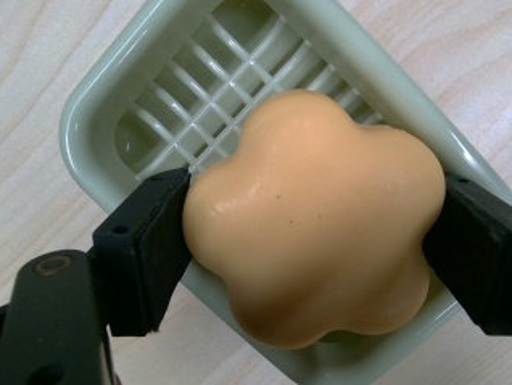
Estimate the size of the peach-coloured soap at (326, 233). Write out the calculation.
Real size ≈ 5.7 cm
Edge pixels: (200, 177), (426, 278)
Apparent size = sqrt((426 - 200)^2 + (278 - 177)^2) = 248 px
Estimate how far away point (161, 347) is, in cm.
14.2
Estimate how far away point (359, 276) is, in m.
0.074
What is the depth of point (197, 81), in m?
0.111
